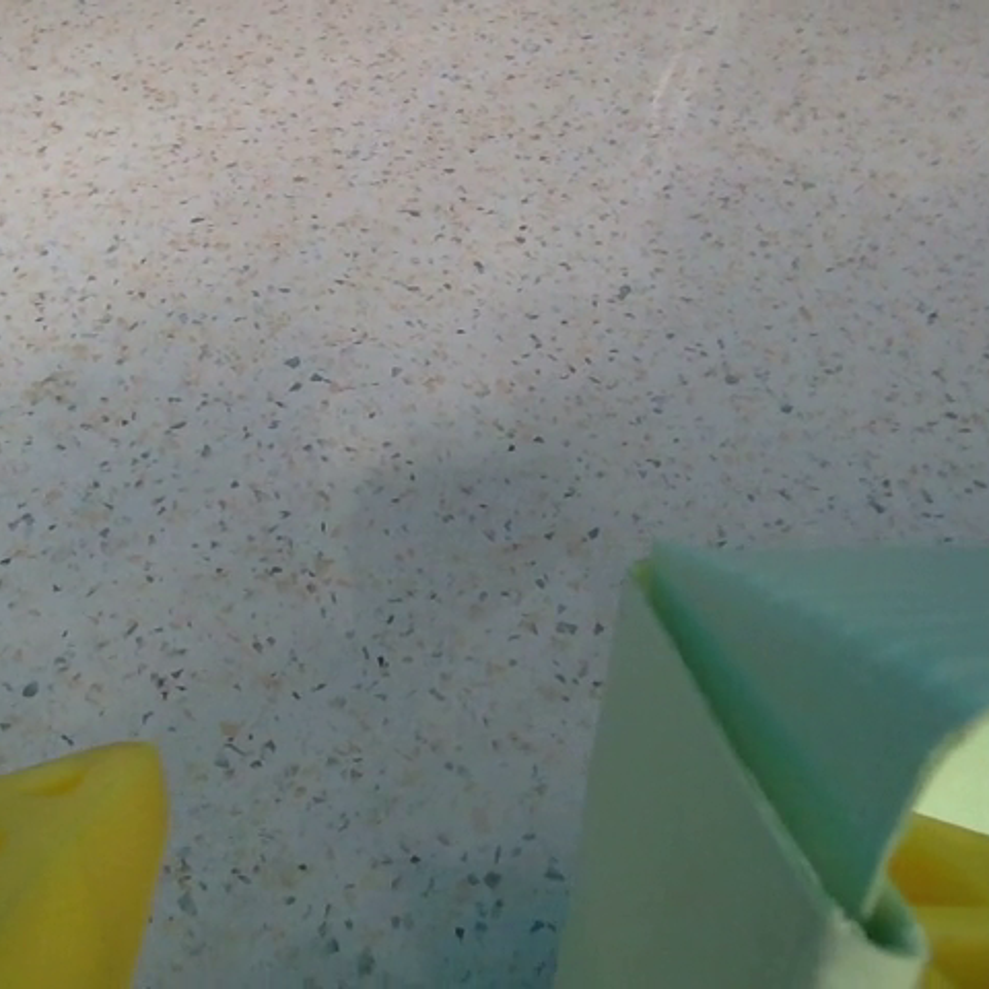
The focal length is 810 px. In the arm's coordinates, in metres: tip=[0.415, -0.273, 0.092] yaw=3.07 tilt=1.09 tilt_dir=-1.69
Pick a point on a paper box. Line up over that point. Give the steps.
Paper box: pixel (761, 701)
Going straight down, the gripper lands at: (367, 896)
Offset right in the image ≈ 0.023 m
Offset up in the image ≈ -0.004 m
Image right, in the arm's axes = (cos(yaw), sin(yaw)) = (cos(3.07), sin(3.07)) = (-0.997, 0.072)
Image up, in the arm's axes = (-sin(yaw), cos(yaw)) = (-0.072, -0.997)
Move = offset right × image right + offset up × image up = 0.023 × (-0.997, 0.072) + (-0.004) × (-0.072, -0.997) = (-0.023, 0.006) m
Target = tip + move = (0.415, -0.273) + (-0.023, 0.006) = (0.392, -0.267) m
Length of the move = √((-0.023)² + 0.006²) = 0.024 m
Already lined up (within 0.02 m)? 0.024 ≥ 0.02, so no
